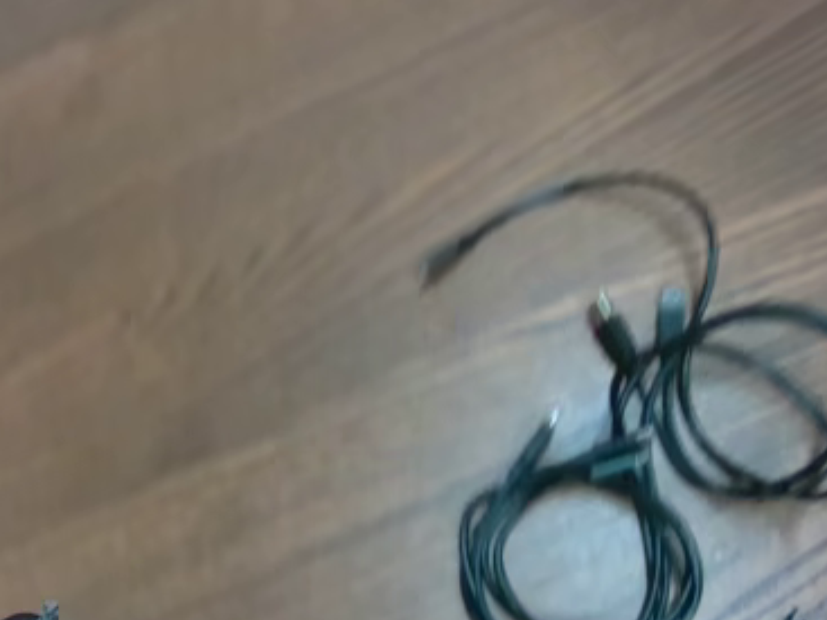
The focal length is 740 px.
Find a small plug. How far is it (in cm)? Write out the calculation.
Position in the image: (607, 323)
Endpoints: (593, 303), (634, 368)
Apparent size = √((634 − 593)² + (368 − 303)²) = 77 px
True size ≈ 4.4 cm
Depth = focal length × true size ÷ apparent size = 740 × 4.4 ÷ 77 = 42.3 cm
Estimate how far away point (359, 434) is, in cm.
41.1
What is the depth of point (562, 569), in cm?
36.9
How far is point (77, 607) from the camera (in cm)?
40.6
